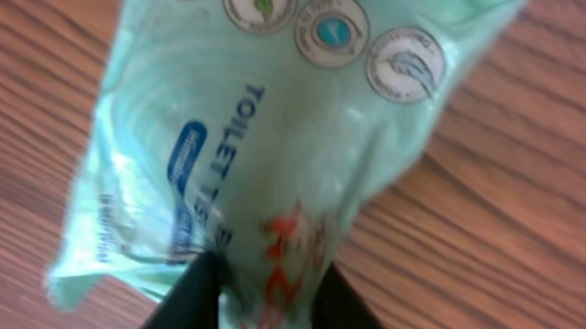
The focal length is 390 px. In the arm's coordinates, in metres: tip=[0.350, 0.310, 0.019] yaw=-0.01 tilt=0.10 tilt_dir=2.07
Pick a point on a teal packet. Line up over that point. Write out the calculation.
Teal packet: pixel (309, 25)
Where the gripper would land: (274, 275)
Offset right in the image ≈ 0.006 m
Offset up in the image ≈ 0.058 m
Image right, in the arm's axes = (cos(yaw), sin(yaw)) = (cos(-0.01), sin(-0.01)) = (1.000, -0.010)
Image up, in the arm's axes = (-sin(yaw), cos(yaw)) = (0.010, 1.000)
Move = offset right × image right + offset up × image up = 0.006 × (1.000, -0.010) + 0.058 × (0.010, 1.000) = (0.007, 0.058) m
Target = tip + move = (0.350, 0.310) + (0.007, 0.058) = (0.357, 0.368) m
Length of the move = √(0.007² + 0.058²) = 0.058 m
Already lined up (within 0.02 m)? 0.058 ≥ 0.02, so no
